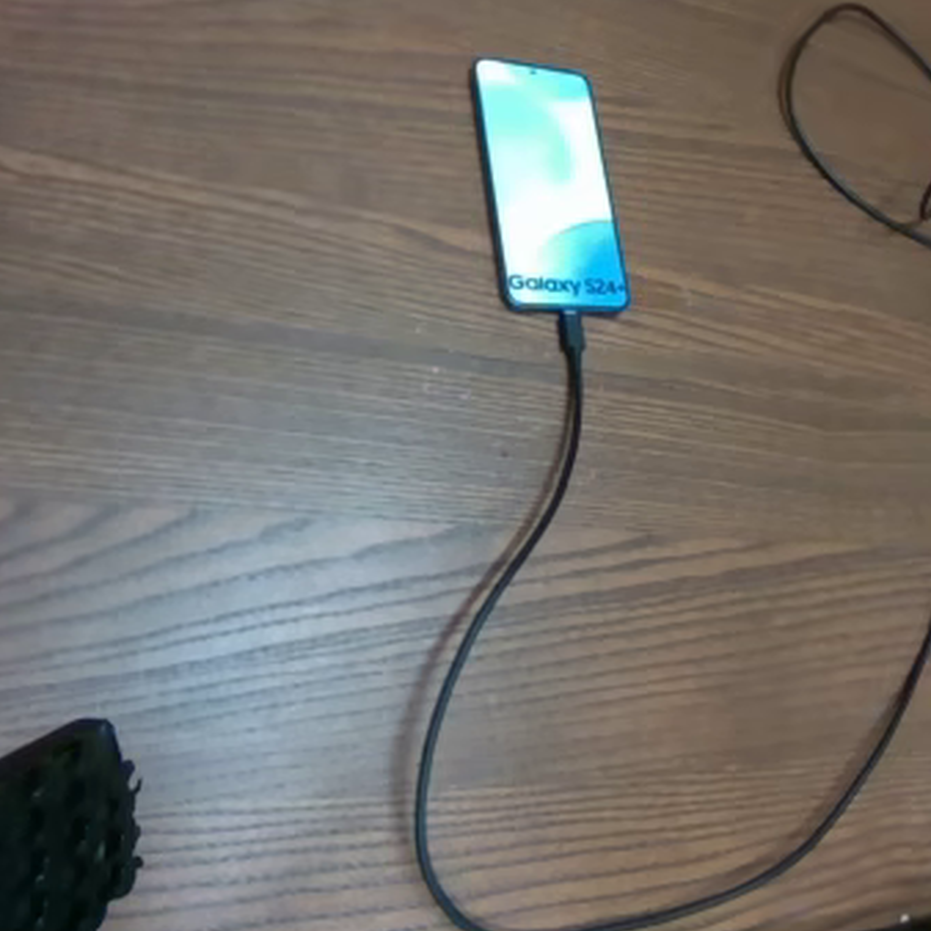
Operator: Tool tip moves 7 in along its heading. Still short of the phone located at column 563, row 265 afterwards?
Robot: yes
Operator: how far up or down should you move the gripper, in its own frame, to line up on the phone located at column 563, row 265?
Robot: down 2.0 in
